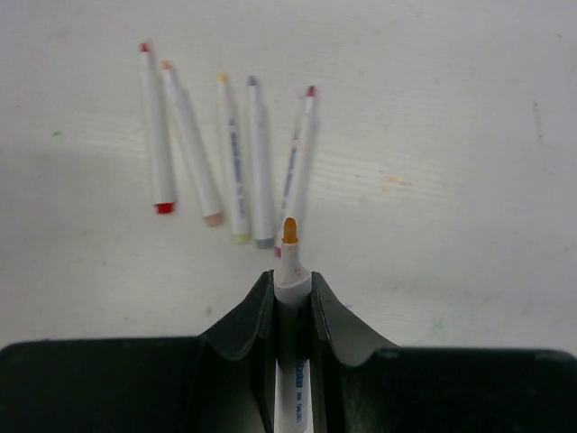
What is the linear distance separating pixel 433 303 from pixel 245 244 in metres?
0.13

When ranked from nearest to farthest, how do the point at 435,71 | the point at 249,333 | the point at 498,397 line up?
the point at 498,397
the point at 249,333
the point at 435,71

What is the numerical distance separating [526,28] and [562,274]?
0.16 m

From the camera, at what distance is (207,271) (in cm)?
24.1

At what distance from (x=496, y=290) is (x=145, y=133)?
0.845 ft

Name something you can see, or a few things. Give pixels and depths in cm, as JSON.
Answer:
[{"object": "sixth pen", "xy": [291, 275], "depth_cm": 13.3}, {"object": "table", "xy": [470, 135], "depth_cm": 23.1}]

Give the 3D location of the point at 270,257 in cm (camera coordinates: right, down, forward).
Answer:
(-1.7, 2.4, 23.9)

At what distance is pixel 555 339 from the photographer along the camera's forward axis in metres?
0.24

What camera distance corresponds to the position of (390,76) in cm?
23.0

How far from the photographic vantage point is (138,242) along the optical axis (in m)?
0.24

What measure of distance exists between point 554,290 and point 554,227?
0.04m

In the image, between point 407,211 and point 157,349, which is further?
point 407,211

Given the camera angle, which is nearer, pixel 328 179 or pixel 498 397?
pixel 498 397

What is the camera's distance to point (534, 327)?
0.776ft

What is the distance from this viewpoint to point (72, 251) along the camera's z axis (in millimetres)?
243

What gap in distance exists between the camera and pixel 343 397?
0.162 ft

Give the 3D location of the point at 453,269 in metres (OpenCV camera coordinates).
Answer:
(0.105, 0.031, 0.236)

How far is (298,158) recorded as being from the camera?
23.2 centimetres
